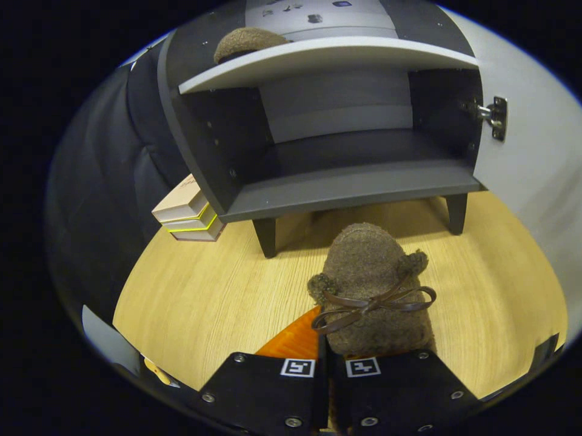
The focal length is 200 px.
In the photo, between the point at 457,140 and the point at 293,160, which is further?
the point at 293,160

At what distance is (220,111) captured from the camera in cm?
23.3

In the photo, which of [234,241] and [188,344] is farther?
[234,241]

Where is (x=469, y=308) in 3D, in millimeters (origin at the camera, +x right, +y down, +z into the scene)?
(201, 123, 136)

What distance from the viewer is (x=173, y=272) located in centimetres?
34.2

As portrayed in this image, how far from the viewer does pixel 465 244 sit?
20.6 cm

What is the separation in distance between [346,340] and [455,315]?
175mm

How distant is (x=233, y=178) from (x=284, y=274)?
0.553 feet

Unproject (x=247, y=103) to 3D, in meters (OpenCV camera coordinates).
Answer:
(-0.094, -0.247, 0.312)

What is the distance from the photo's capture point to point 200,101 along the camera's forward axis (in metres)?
0.187

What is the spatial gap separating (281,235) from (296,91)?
352 mm

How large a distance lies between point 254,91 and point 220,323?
1.598 feet

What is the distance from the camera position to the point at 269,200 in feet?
0.769

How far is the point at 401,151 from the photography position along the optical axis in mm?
258

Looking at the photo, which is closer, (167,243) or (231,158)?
(231,158)

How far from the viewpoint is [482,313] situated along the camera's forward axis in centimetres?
12.0

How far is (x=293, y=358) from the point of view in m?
0.072

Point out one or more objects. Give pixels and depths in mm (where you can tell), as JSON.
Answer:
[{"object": "table", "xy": [208, 297], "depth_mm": 273}, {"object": "open shoe cabinet", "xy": [323, 152], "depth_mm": 317}, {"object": "brown fuzzy slipper", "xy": [369, 284]}]
